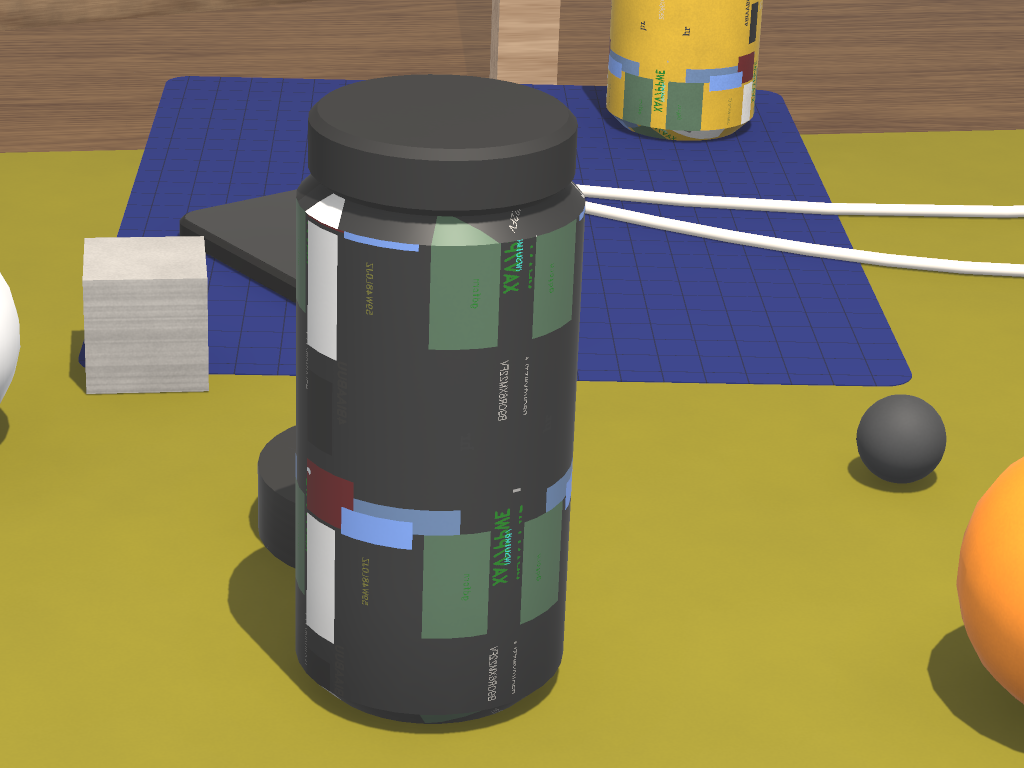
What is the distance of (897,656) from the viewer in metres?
0.616

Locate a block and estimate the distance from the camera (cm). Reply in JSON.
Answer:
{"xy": [145, 314], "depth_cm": 73.7}

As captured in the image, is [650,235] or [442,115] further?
[650,235]

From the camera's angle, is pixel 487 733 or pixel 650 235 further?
pixel 650 235

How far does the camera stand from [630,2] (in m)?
0.979

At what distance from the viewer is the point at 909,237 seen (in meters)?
0.900

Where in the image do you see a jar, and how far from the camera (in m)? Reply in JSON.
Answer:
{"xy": [435, 393], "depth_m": 0.539}

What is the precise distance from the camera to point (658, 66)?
980 millimetres

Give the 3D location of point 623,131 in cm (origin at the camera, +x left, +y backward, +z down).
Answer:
(-4.5, -100.4, -10.2)

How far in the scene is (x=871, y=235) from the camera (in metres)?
0.901

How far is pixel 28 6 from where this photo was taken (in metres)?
4.452

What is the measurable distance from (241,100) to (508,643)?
1.638 ft

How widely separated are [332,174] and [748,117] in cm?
49.1

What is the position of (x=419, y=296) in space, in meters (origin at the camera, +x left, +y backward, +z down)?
(0.020, -0.531, -0.019)

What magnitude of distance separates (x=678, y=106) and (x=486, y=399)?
461 mm

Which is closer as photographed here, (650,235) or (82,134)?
(650,235)

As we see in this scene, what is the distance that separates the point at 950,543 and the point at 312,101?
436 millimetres

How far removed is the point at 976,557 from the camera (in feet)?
1.885

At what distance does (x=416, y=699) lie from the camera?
0.569m
